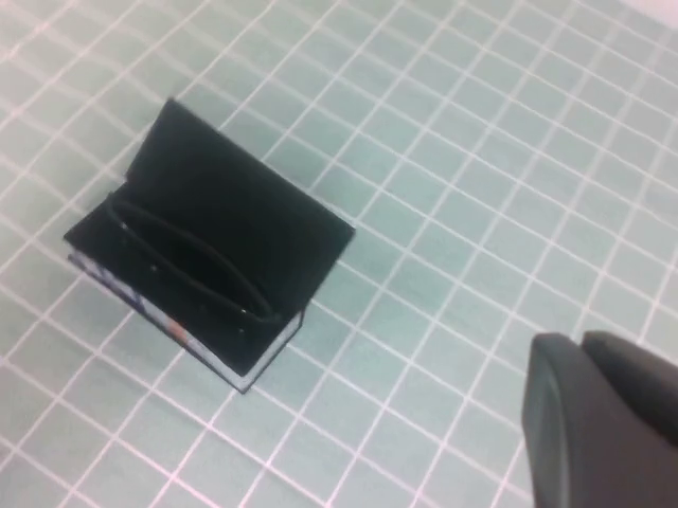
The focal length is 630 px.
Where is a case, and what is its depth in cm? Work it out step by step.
Location: (249, 217)
Edge pixels: (125, 178), (304, 315)
Apparent span = √((304 - 125)² + (315 - 178)²) = 225 px
True span ≈ 16.4 cm
Depth = focal length × true span / apparent span = 630 × 16.4 / 225 = 45.9 cm
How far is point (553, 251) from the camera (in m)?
0.531
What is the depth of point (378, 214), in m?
0.529
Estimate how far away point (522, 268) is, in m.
0.520
